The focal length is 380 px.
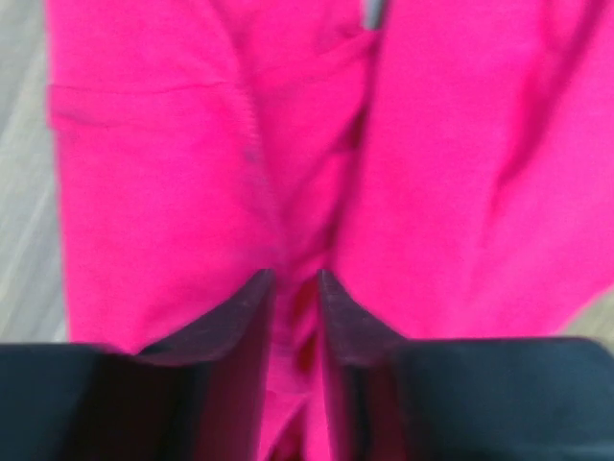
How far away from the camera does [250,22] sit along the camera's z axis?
0.149 m

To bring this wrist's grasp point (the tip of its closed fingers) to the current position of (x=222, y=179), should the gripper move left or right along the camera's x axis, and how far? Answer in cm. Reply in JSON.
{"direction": "left", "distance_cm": 3.1}

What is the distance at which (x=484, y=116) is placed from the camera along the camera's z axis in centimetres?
15.6

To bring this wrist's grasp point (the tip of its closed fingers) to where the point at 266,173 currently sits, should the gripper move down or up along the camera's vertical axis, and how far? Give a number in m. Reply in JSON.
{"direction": "up", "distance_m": 0.043}

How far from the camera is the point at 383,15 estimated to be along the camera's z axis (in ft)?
0.497

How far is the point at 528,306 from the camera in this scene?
19.0cm

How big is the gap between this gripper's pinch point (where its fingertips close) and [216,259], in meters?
0.038

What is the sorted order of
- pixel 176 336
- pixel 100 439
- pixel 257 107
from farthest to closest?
pixel 257 107, pixel 176 336, pixel 100 439

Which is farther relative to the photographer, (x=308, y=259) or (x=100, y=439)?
(x=308, y=259)

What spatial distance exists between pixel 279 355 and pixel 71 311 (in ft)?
0.328

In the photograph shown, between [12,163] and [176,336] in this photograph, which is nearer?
[176,336]

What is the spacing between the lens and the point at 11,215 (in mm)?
168

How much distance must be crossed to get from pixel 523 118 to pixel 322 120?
0.289ft

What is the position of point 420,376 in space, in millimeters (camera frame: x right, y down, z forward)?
(10, 12, 32)

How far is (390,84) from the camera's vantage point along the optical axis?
152 mm

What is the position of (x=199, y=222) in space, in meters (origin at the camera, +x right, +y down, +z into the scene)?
(-0.048, -0.006, 0.162)

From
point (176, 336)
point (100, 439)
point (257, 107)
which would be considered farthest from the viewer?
point (257, 107)

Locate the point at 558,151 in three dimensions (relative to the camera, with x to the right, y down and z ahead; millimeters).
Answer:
(109, -37, 162)

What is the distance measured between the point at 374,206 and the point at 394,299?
43 millimetres

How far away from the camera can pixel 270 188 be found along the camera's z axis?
0.526ft

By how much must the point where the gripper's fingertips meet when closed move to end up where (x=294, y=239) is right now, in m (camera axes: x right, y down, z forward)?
(-0.001, -0.015, 0.016)

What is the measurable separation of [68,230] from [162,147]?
2.27 inches

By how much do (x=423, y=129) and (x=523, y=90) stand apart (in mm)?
48

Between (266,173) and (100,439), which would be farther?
(266,173)

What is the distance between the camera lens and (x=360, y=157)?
0.158 m

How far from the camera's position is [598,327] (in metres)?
0.218

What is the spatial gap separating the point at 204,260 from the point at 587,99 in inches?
7.00
